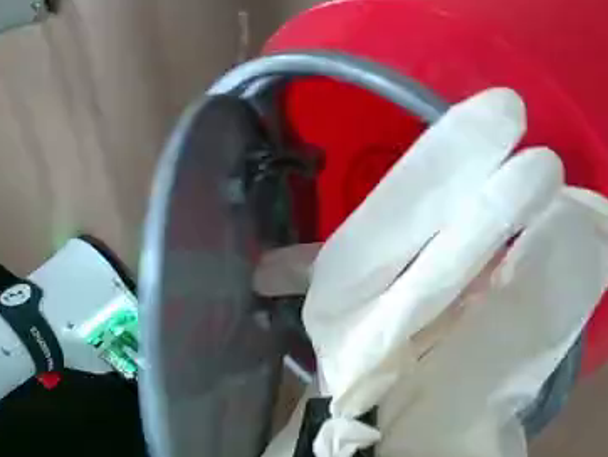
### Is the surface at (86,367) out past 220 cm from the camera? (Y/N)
N

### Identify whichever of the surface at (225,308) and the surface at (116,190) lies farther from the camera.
the surface at (116,190)

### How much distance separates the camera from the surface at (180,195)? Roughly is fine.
18 cm

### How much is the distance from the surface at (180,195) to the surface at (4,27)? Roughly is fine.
56 cm

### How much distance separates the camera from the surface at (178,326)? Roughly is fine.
18 cm

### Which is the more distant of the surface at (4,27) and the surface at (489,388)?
the surface at (4,27)

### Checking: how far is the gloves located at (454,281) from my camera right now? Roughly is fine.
15 cm

